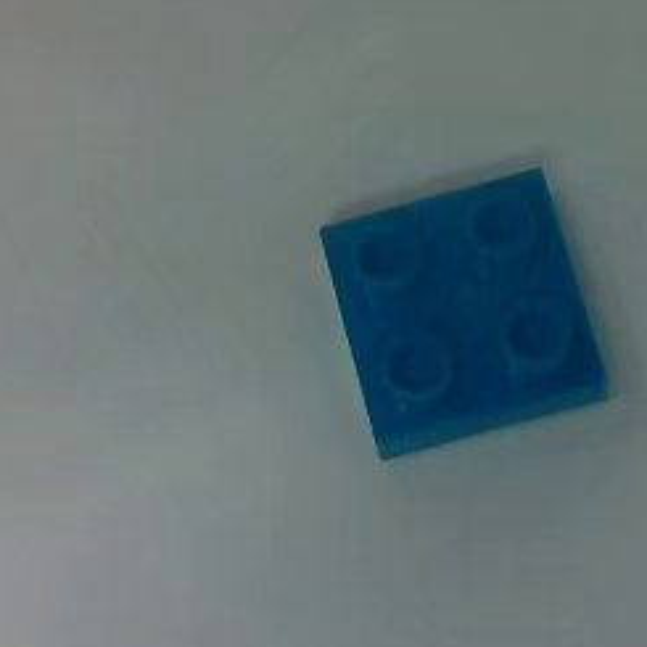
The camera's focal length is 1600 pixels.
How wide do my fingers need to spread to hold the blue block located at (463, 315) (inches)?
Best guess: 1.2 inches.
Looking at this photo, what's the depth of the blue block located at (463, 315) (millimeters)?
About 211 millimeters from the camera.
